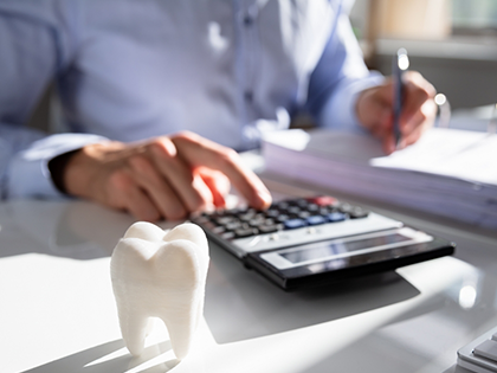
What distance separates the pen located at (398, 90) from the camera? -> 33 in
